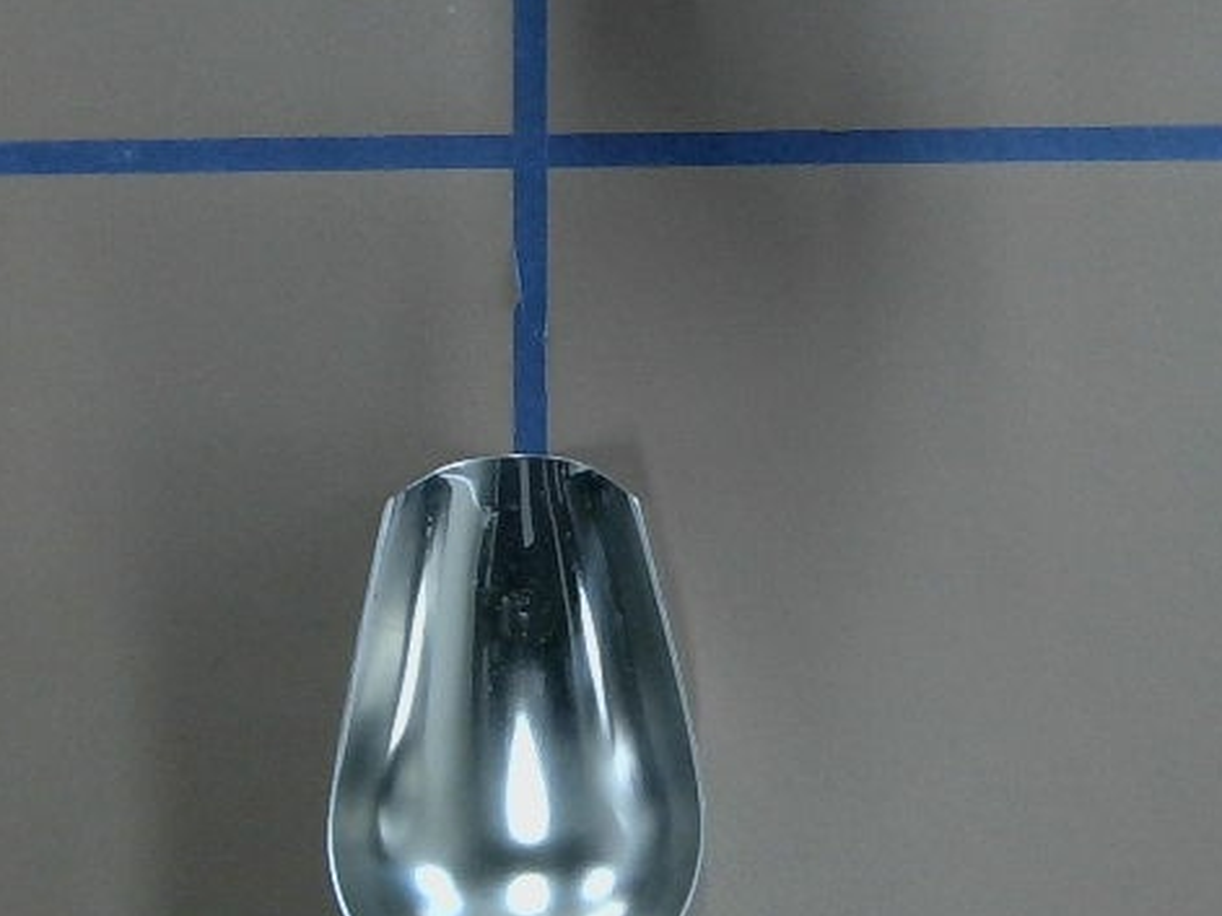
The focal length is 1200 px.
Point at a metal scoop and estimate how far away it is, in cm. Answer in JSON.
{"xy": [517, 813], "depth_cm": 32.2}
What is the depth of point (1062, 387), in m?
0.352
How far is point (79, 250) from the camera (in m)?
0.356
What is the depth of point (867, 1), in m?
0.352
